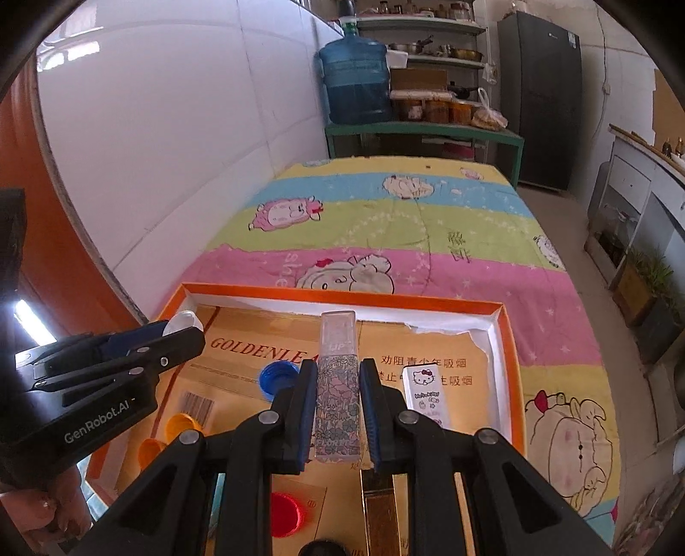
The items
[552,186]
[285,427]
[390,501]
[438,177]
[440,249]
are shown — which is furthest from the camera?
[552,186]

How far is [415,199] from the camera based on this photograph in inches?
14.53

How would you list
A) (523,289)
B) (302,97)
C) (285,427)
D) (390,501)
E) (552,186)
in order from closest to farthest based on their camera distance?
(285,427), (390,501), (523,289), (302,97), (552,186)

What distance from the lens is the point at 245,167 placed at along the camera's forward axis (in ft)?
1.46

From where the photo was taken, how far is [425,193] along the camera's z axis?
38.1 centimetres

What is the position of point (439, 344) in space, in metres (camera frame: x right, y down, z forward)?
(0.077, 0.036, 0.193)

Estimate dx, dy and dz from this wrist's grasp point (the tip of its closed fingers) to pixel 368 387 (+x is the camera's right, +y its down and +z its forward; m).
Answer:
(0.010, -0.002, -0.031)

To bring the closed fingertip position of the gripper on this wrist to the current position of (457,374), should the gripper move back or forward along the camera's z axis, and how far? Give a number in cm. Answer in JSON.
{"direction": "forward", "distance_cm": 4.4}

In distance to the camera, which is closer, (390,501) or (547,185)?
(390,501)

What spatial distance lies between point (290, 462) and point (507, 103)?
2313mm

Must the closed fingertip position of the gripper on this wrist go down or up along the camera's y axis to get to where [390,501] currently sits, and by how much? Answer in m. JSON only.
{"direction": "down", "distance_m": 0.071}

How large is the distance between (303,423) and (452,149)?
1796mm

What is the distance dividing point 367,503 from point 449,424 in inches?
2.69

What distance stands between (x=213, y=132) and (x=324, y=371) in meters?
0.43

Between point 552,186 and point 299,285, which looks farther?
point 552,186

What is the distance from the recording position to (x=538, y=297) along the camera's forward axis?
8.36 inches

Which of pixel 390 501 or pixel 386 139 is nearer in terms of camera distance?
pixel 390 501

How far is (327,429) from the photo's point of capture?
0.10m

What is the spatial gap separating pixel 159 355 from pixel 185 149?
333 mm

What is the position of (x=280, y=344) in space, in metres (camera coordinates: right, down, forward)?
(-0.049, 0.037, 0.211)

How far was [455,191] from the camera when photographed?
384 mm

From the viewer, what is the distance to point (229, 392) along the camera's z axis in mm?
180

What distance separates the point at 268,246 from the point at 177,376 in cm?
19.5

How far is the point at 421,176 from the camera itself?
0.43 meters

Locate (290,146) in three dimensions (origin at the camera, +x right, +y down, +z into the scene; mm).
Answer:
(-135, -416, 625)

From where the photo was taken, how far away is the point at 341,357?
0.13 metres

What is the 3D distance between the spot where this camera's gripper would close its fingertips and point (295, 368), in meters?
0.06
